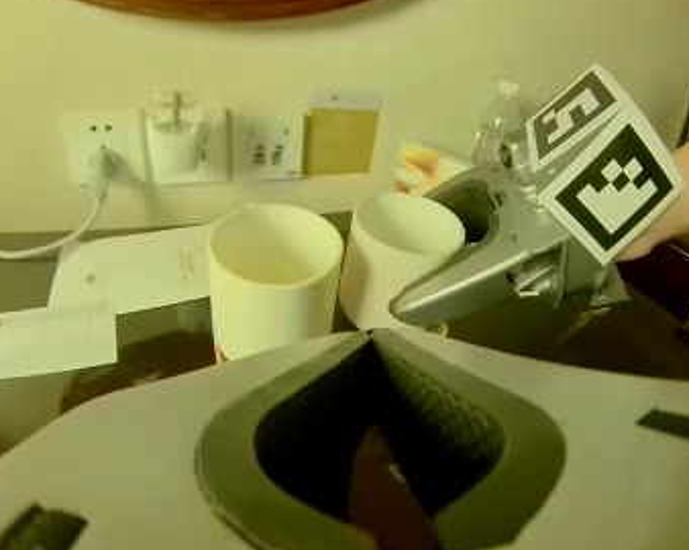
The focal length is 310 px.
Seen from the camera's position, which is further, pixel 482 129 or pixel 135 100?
pixel 482 129

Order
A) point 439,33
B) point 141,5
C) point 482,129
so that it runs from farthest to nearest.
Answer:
point 482,129
point 439,33
point 141,5

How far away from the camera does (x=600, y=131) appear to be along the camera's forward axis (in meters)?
0.106

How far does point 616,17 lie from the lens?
419 mm

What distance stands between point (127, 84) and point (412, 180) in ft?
1.237

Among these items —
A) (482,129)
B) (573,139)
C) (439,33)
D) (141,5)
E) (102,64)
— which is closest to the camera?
(573,139)

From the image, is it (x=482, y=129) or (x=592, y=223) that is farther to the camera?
(x=482, y=129)

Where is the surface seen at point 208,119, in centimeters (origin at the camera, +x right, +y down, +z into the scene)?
(-15.6, -16.5, 29.9)

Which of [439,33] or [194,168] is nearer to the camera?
[194,168]

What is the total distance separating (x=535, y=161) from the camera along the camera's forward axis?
5.61 inches

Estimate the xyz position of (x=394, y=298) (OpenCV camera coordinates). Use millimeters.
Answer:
(33, 16, 208)

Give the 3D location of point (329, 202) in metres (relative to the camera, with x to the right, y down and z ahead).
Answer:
(-0.023, -0.102, 0.434)

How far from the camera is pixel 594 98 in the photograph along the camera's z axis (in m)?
0.115

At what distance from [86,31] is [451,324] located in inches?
18.54

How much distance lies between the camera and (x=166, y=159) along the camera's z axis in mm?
265

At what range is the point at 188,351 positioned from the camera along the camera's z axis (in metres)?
0.242

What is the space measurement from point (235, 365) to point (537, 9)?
2.142 ft

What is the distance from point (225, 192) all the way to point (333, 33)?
238 mm

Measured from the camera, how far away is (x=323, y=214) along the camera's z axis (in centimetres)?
43.5

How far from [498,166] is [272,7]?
268 mm

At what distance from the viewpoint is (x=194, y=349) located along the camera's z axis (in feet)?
0.800

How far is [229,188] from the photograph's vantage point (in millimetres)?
364

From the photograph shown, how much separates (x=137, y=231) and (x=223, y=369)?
329mm
